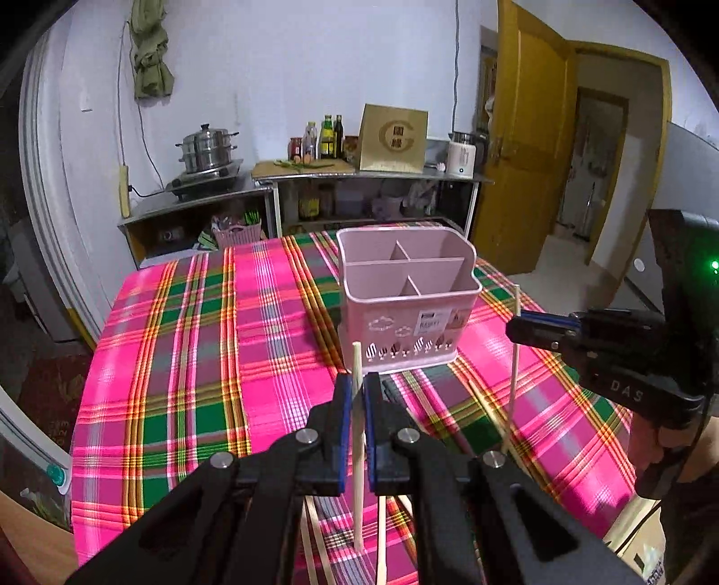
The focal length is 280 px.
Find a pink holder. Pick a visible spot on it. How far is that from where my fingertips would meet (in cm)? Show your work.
Where the fingertips would meet: at (355, 381), depth: about 13.1 cm
Pink holder: at (410, 287), depth: about 29.2 cm
Forward = object depth - fingertip depth = 29.2 - 13.1 = 16.1 cm
Right of the fingertips: about 5.9 cm
Down from the fingertips: about -5.8 cm
Distance = sqrt(forward^2 + right^2 + down^2) = sqrt(16.1^2 + 5.9^2 + (-5.8)^2) = 18.1 cm
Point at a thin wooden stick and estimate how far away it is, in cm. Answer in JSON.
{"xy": [508, 431], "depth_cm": 25.1}
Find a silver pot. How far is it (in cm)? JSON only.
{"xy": [208, 149], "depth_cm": 94.1}
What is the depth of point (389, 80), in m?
1.169
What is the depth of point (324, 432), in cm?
8.2
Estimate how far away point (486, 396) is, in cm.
29.4
